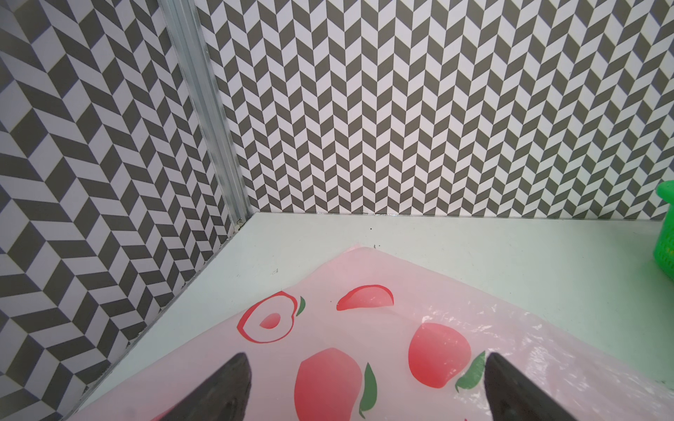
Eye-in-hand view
Estimate the distance between the camera and the point at (436, 32). Tell me briefly.
35.9 centimeters or so.
Answer this for the image: the point at (513, 149) closer to the camera than the point at (271, 366)? Return a boolean.
False
Where along the depth axis is the point at (337, 54), counting from the camera? Tell me briefly.
I'd estimate 38.3 centimeters.
Range to the point at (518, 116)? Tell me briefly.
Maybe 40.4 centimeters.
Depth reading at the point at (441, 272)? Tell me briefly.
The point at (441, 272) sits about 33.1 centimeters away.
What depth does the camera see the point at (215, 61) at? Tell me briefly.
Around 39.4 centimeters.
